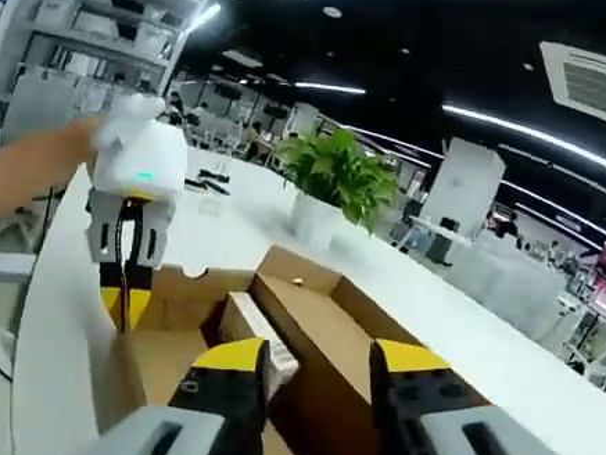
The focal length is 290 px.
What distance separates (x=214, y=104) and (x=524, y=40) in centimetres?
529.1

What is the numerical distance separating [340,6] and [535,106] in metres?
2.519

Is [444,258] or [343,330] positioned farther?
[444,258]

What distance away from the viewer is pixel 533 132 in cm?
287.3

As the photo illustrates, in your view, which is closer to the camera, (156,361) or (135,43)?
(156,361)

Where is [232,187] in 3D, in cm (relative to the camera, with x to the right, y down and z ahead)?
(-26.5, -14.7, 106.8)

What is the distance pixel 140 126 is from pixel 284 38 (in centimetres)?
470.3

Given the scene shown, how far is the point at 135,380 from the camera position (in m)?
0.215

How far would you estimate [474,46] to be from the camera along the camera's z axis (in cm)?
210.3

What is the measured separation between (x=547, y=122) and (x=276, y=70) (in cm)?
451.7

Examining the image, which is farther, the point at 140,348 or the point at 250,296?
the point at 250,296

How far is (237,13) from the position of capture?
132.12 inches

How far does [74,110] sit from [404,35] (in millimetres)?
3324

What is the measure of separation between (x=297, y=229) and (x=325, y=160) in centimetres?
21.7

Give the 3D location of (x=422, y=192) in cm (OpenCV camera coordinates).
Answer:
(234.0, -67.8, 537.7)

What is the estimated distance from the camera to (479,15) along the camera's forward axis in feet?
5.362

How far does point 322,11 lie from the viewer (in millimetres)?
2781

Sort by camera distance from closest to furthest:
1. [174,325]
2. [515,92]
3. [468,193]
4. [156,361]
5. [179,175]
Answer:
[179,175] < [156,361] < [174,325] < [515,92] < [468,193]

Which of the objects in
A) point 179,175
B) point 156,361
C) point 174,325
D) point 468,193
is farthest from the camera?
point 468,193

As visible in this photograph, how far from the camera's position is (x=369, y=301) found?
396 millimetres

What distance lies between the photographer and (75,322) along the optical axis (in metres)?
0.232

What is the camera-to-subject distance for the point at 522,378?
1.533 feet

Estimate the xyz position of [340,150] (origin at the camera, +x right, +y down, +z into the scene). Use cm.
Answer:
(9.9, -20.3, 74.9)
